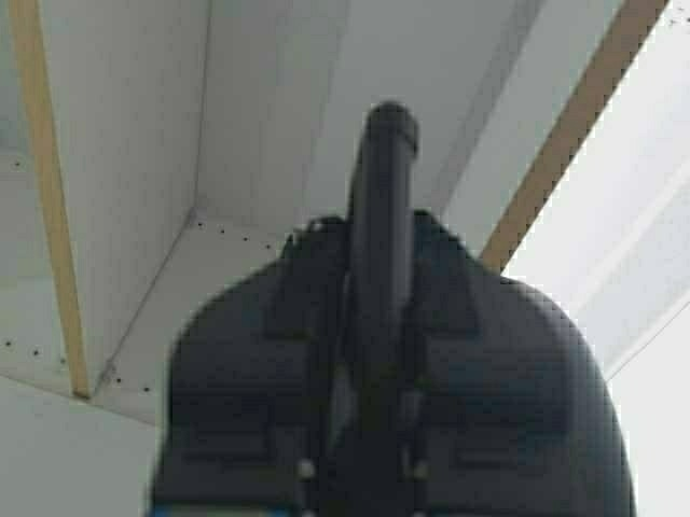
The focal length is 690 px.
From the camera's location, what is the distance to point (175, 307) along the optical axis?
2.676 ft

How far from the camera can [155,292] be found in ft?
2.70

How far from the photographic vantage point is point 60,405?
2.381ft

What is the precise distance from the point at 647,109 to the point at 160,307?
569 millimetres

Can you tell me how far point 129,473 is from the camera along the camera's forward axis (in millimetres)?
700

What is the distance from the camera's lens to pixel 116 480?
2.275ft

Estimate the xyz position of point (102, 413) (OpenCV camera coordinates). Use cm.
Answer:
(-28.8, 18.1, 72.8)

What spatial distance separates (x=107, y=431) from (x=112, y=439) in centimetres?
1.1

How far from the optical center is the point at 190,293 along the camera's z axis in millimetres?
833

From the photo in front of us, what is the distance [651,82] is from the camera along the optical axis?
0.63 metres

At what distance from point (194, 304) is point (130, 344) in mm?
88

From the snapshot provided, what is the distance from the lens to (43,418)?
28.17 inches

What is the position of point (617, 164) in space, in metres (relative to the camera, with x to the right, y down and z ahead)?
(0.247, -0.080, 0.709)

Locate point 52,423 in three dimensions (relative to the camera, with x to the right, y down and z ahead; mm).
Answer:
(-335, 189, 715)

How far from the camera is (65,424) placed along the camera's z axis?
2.350 feet

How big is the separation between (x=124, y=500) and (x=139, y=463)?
37 millimetres
